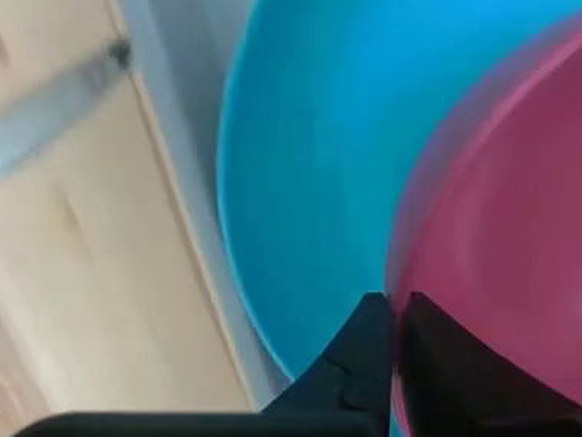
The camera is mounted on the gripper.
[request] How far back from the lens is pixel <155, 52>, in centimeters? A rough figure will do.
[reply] The camera is separated from pixel <155, 52> by 17 centimeters.
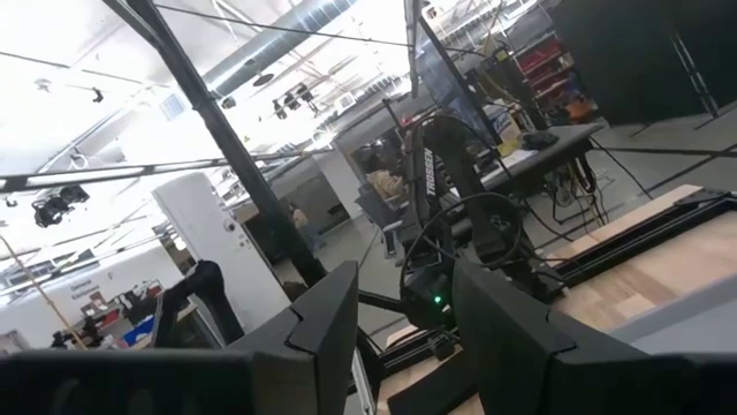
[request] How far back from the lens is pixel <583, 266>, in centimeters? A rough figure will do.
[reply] The camera is separated from pixel <583, 266> by 73 centimeters.
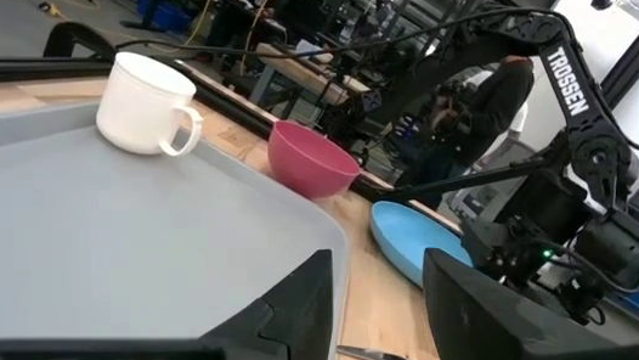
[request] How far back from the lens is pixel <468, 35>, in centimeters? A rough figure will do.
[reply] The camera is separated from pixel <468, 35> by 59 centimeters.
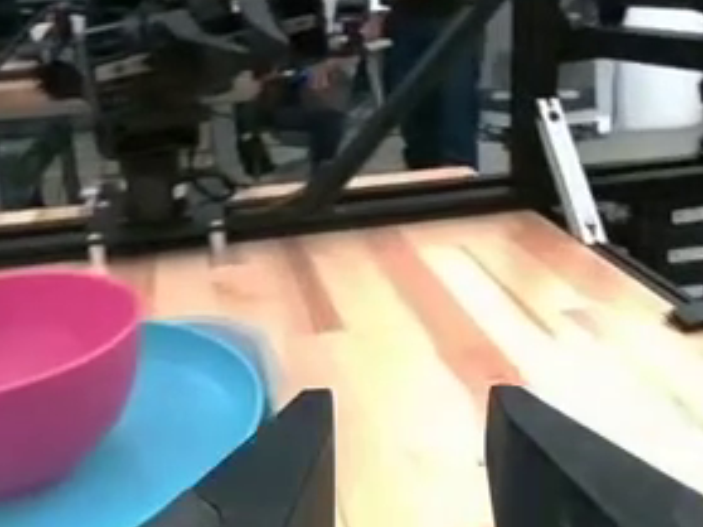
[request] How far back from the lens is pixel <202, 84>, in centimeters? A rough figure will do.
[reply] The camera is separated from pixel <202, 84> by 60 centimeters.
